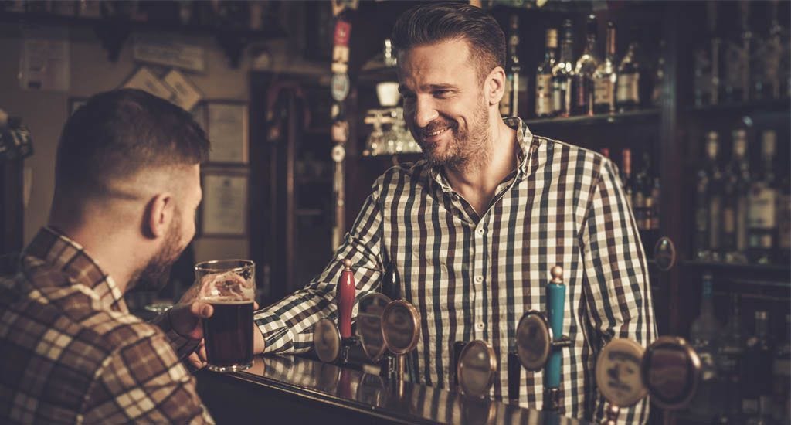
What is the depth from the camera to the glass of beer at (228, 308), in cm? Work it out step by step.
Edge pixels: (225, 259), (225, 371)
True size parallel to the image plane ~ 20.5 cm
Apparent size = 371 - 259 = 112 px
Focal length ~ 800 px
Depth = focal length * true size / apparent size = 800 * 20.5 / 112 = 146.4 cm
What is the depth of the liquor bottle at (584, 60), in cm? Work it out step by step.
Edge pixels: (591, 13), (581, 115)
True size parallel to the image plane ~ 39.8 cm
Apparent size = sqrt((591 - 581)**2 + (115 - 13)**2) = 102 px
Depth = focal length * true size / apparent size = 800 * 39.8 / 102 = 312.2 cm
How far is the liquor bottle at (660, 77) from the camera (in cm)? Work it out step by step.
Edge pixels: (663, 40), (656, 106)
True size parallel to the image plane ~ 24.5 cm
Apparent size = sqrt((663 - 656)**2 + (106 - 40)**2) = 66 px
Depth = focal length * true size / apparent size = 800 * 24.5 / 66 = 297.0 cm
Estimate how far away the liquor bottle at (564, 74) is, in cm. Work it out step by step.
Edge pixels: (564, 20), (564, 117)
True size parallel to the image plane ~ 38.1 cm
Apparent size = 117 - 20 = 97 px
Depth = focal length * true size / apparent size = 800 * 38.1 / 97 = 314.2 cm
